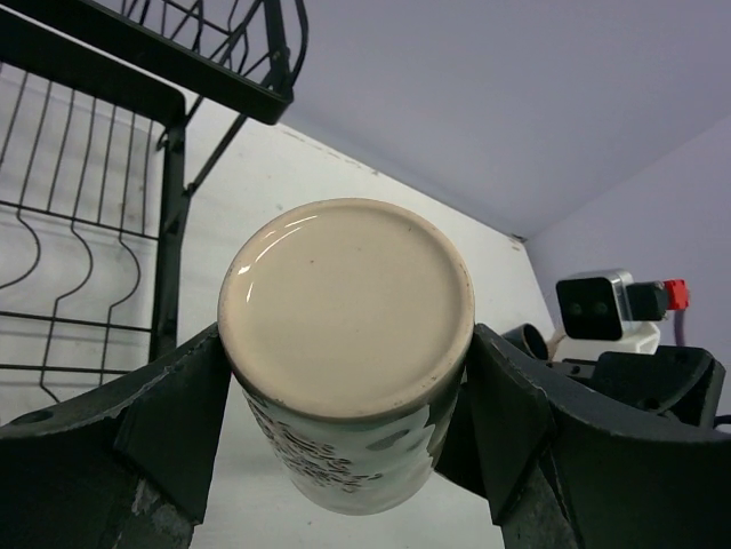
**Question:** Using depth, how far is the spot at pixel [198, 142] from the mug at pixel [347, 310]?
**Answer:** About 47.1 cm apart.

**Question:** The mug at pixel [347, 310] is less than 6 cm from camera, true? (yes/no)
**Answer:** no

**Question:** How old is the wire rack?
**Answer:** Can't tell from the photo.

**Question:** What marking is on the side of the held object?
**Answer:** Dark printed marks

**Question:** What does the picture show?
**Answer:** A black two-jawed gripper holds a cream-bottomed, cup-like object above a white surface, with a black wire rack on the left and another device on the right.

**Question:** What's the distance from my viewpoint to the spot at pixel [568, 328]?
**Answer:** It's 29.1 cm away.

